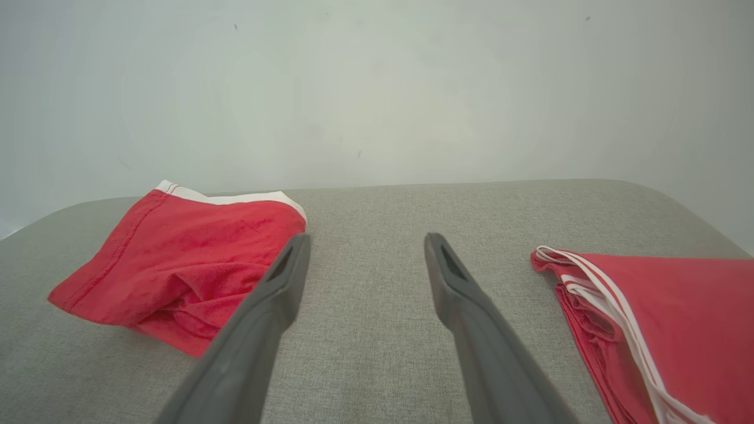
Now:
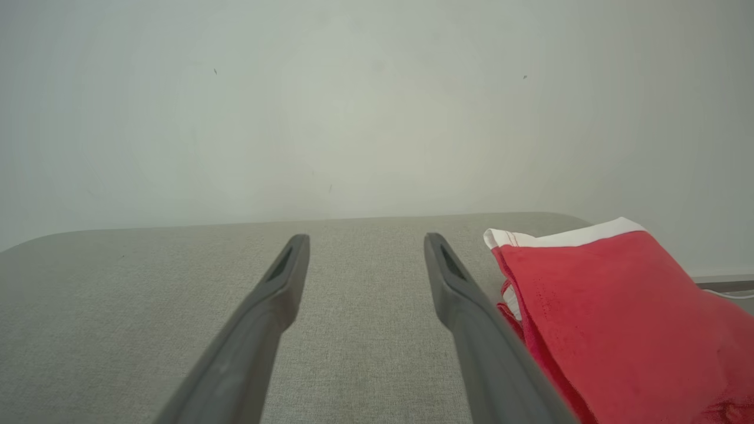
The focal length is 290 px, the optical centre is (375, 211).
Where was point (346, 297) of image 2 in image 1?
[377, 269]
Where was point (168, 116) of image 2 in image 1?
[190, 79]
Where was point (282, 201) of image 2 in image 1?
[309, 168]
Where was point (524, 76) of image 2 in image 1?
[589, 16]
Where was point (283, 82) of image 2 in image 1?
[307, 35]
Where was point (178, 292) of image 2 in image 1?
hidden
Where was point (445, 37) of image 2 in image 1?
out of view
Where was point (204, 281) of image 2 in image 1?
hidden
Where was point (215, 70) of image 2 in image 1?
[235, 25]
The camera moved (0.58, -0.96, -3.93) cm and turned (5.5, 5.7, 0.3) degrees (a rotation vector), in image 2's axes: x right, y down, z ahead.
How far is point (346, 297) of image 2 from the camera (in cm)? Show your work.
Same point in image 1: (377, 269)
Lens distortion: small
With the camera's turn undone = (377, 269) rotated by (-5.5, -5.7, -0.3) degrees = (348, 299)
Disparity in x = 348 − 346 = 2 px, too small to triangulate
Depth by eye ≈ 29.3 cm
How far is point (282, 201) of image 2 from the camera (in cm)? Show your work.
Same point in image 1: (309, 168)
Lens distortion: small
With the camera's turn undone = (309, 168) rotated by (-5.5, -5.7, -0.3) degrees = (278, 196)
Disparity in y = 196 − 201 = -5 px, too small to triangulate
Depth by eye ≈ 60.9 cm
